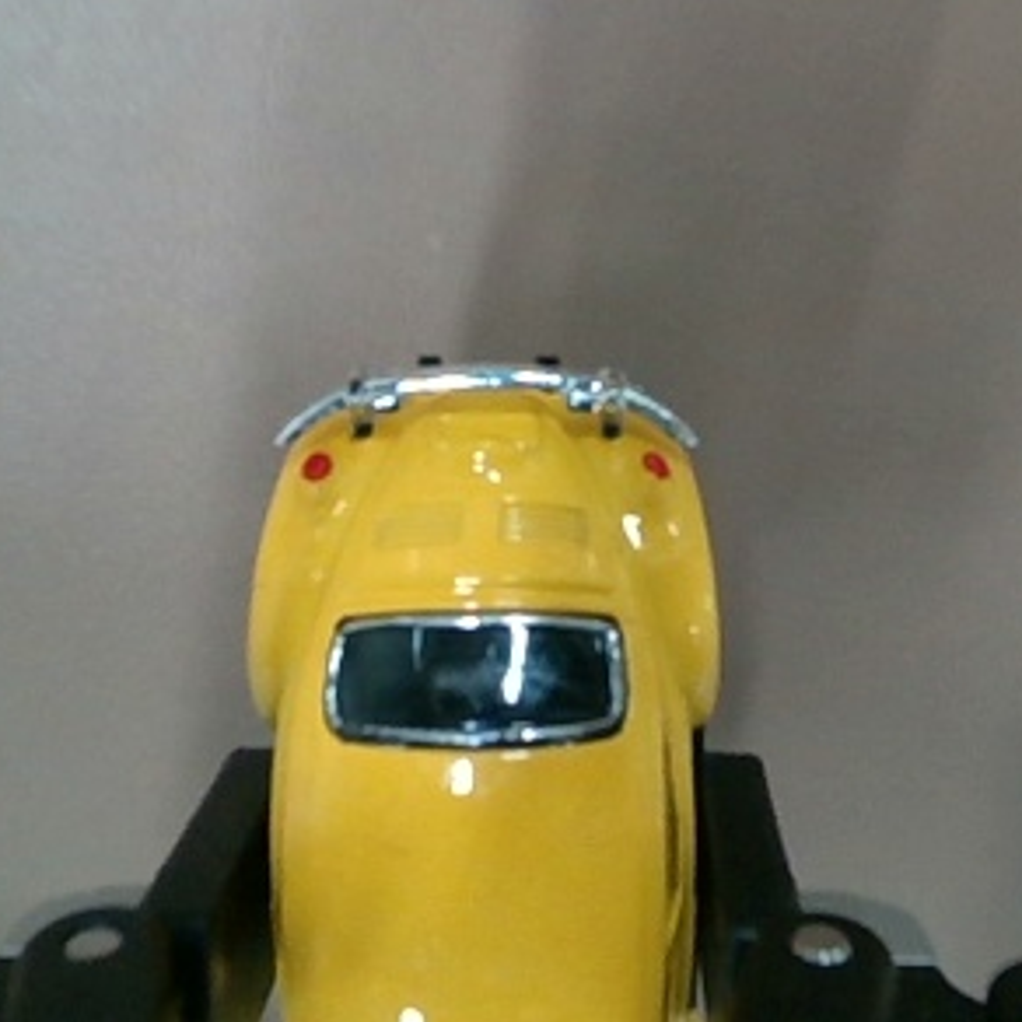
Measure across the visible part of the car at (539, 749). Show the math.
Real size ≈ 4.0 cm
Edges: (274, 749), (694, 749)
Size in the image = 694 - 274 = 420 px
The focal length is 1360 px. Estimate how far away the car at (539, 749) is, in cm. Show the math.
Depth = focal length · real size / size in the image = 1360 · 4.0 / 420 = 13.0 cm
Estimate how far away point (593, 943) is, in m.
0.12
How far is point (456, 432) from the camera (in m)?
0.14
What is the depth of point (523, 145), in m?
0.22
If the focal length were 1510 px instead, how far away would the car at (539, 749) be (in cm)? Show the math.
Depth = focal length · real size / size in the image = 1510 · 4.0 / 420 = 14.4 cm
